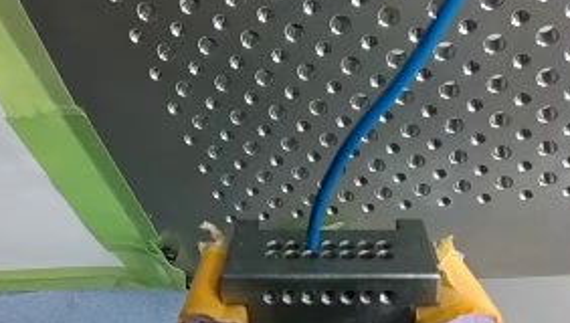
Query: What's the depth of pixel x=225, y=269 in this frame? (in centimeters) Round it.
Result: about 12 cm
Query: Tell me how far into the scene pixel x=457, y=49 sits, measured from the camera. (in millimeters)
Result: about 253 mm
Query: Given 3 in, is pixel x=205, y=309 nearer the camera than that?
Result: no
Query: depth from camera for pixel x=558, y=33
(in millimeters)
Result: about 241 mm
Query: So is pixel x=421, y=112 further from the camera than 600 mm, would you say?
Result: no
